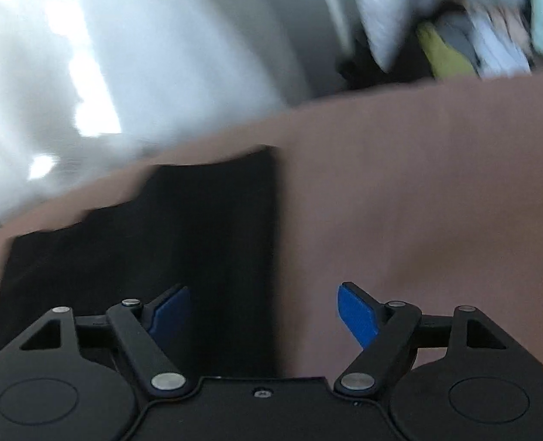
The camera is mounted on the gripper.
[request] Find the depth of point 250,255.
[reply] 22.6 cm
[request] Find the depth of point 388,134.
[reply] 24.1 cm
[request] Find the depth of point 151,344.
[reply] 7.1 cm
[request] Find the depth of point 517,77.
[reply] 22.4 cm
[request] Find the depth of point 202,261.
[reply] 23.5 cm
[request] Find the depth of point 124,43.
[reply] 37.4 cm
